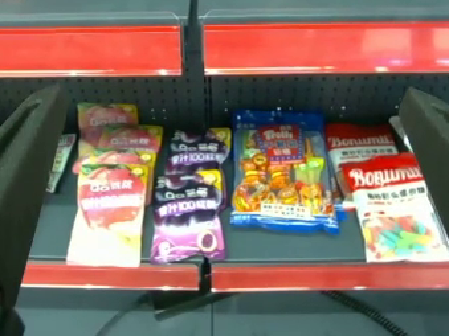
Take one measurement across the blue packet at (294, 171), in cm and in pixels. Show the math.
True size ≈ 14.5 cm
Edges: (236, 170), (327, 172)
Apparent size = √((327 - 236)² + (172 - 170)²) = 91 px
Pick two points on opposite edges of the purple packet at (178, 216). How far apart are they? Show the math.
True size ≈ 9.5 cm
Edges: (155, 217), (217, 215)
Apparent size = √((217 - 155)² + (217 - 215)²) = 62 px
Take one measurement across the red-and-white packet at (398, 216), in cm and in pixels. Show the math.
True size ≈ 16.5 cm
Edges: (381, 156), (411, 260)
Apparent size = √((411 - 381)² + (260 - 156)²) = 108 px
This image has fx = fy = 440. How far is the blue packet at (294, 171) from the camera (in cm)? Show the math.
Depth = focal length · true size / apparent size = 440 · 14.5 / 91 = 70.1 cm
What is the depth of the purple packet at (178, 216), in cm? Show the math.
Depth = focal length · true size / apparent size = 440 · 9.5 / 62 = 67.4 cm
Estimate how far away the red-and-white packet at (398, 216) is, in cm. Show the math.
Depth = focal length · true size / apparent size = 440 · 16.5 / 108 = 67.2 cm
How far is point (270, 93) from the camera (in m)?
0.781
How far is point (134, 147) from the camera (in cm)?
75.6
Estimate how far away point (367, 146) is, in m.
0.742
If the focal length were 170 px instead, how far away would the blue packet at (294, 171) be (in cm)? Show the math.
Depth = focal length · true size / apparent size = 170 · 14.5 / 91 = 27.1 cm
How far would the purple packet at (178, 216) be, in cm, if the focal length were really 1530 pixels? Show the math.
Depth = focal length · true size / apparent size = 1530 · 9.5 / 62 = 234.4 cm
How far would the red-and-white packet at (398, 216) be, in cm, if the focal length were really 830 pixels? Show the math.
Depth = focal length · true size / apparent size = 830 · 16.5 / 108 = 126.8 cm
